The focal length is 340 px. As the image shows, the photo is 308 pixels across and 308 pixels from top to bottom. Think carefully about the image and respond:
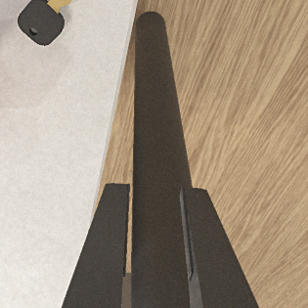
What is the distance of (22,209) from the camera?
252 millimetres

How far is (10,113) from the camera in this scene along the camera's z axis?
195 millimetres

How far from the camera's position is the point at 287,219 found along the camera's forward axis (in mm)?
1640

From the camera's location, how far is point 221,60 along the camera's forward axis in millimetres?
1100

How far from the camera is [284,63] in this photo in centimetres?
111.7

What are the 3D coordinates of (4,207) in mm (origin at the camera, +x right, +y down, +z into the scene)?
(-113, 41, 250)

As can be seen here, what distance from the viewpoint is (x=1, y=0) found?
15.5 cm

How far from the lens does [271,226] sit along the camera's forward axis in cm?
167.1

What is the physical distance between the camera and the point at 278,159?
1.387 meters

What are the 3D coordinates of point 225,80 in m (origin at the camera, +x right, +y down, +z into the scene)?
(0.233, -0.243, 1.149)

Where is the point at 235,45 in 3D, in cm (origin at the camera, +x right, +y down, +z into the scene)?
(24.7, -33.4, 107.0)

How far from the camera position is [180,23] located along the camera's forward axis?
3.339 feet
